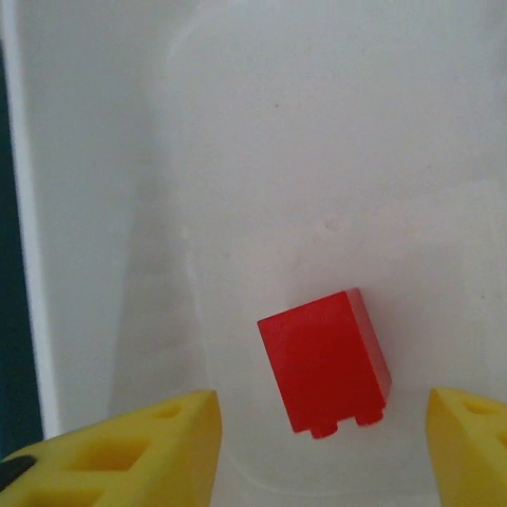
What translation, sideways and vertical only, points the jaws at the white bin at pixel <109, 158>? 3.2 inches left; 1.4 inches up
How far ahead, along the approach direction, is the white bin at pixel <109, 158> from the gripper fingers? approximately 3.5 inches
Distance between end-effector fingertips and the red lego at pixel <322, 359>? approximately 1.5 inches
